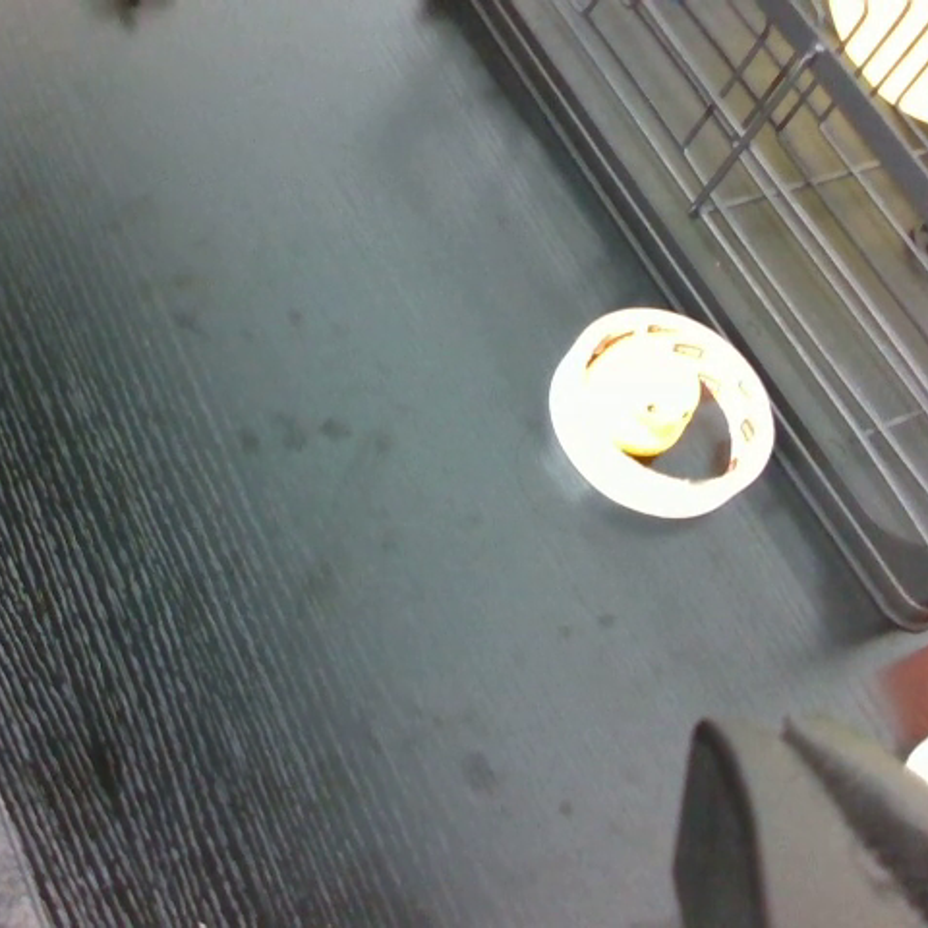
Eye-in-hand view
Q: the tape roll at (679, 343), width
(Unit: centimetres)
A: 9.2 centimetres
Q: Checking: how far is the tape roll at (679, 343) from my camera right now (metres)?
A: 0.520 metres
